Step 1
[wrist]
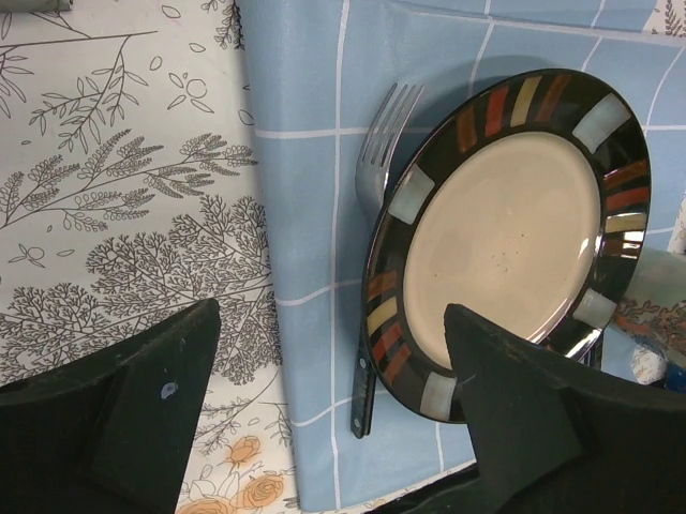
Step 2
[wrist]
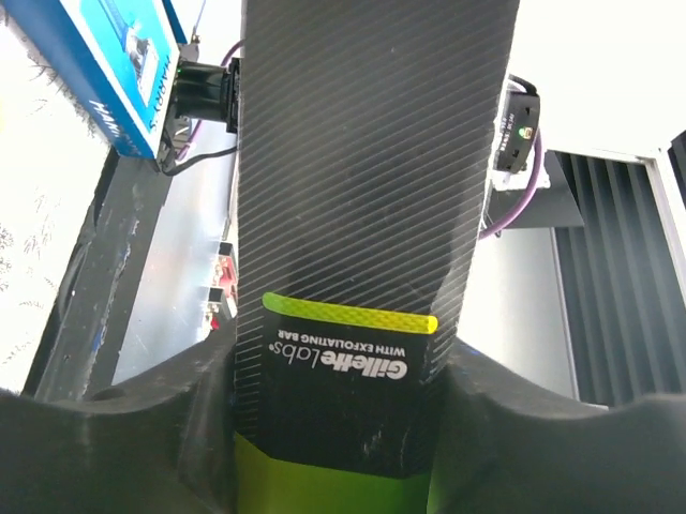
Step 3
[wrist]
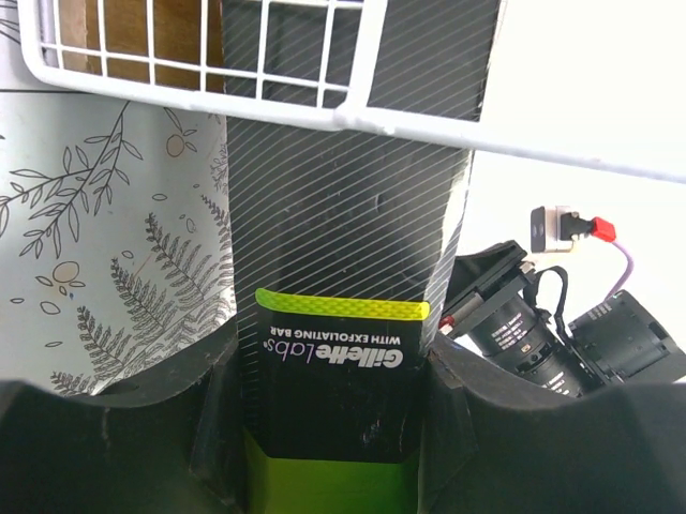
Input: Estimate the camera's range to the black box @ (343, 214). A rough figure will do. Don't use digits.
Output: three inches
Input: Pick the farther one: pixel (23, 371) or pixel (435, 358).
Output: pixel (23, 371)
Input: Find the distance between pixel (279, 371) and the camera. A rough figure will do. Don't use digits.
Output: four inches
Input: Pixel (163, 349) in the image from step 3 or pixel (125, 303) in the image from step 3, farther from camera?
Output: pixel (163, 349) in the image from step 3
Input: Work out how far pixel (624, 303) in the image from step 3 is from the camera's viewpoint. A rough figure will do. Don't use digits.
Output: thirteen inches
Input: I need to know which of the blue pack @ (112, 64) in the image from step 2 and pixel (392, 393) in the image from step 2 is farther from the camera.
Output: the blue pack @ (112, 64) in the image from step 2
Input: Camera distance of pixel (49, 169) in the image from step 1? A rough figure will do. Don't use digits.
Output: seven inches
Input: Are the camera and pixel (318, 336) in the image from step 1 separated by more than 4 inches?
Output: yes
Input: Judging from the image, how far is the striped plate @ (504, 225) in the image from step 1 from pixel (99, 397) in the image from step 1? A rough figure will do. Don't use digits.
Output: ten inches
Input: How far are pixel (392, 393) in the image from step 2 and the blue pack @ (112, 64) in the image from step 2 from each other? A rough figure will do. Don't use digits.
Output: twelve inches
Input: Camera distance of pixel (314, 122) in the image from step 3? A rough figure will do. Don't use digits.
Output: three inches
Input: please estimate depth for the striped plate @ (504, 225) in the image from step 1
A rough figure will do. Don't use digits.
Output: ten inches
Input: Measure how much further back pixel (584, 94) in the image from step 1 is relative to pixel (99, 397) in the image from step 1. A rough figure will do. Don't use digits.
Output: six inches
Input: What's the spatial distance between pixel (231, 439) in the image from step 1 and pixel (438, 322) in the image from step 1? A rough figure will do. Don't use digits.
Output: six inches
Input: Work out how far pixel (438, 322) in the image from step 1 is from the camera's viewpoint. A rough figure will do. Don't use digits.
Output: ten inches
